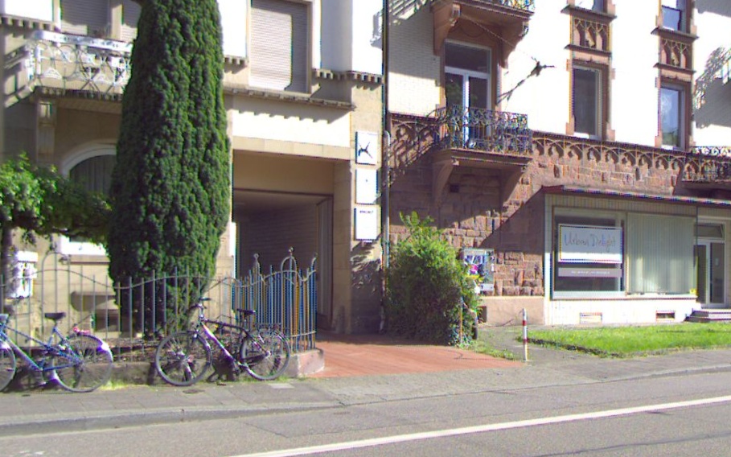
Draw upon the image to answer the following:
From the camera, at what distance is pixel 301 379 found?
11057 mm

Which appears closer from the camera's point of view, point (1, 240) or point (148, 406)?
point (148, 406)

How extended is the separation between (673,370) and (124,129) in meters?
9.15

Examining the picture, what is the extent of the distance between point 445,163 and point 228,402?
11.0 m

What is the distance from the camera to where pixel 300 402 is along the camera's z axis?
9.70 meters

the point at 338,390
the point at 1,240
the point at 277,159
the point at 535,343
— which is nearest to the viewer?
the point at 338,390

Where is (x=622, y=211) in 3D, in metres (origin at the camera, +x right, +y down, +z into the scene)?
(7.53, -0.50, 22.48)

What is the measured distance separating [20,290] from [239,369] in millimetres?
6196

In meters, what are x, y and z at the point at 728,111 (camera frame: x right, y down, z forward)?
(11.77, -3.67, 24.72)

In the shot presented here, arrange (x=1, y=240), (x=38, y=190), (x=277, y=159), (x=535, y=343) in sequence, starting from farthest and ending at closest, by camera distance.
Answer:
(x=277, y=159) → (x=535, y=343) → (x=1, y=240) → (x=38, y=190)

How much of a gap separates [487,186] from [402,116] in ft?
9.61

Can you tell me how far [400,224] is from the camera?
19.2m

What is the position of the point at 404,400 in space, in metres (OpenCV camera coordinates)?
(0.49, 2.02, 9.62)

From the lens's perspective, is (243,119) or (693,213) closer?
(243,119)

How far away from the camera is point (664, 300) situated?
23082 mm

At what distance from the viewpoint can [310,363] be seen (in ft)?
39.9

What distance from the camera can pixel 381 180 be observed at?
1898cm

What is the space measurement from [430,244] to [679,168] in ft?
34.9

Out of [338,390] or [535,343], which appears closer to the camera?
[338,390]

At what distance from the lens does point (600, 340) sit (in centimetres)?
1494

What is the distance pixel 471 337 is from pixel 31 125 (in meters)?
8.94

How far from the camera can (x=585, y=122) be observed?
25.1 m

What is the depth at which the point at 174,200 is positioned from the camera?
37.1ft
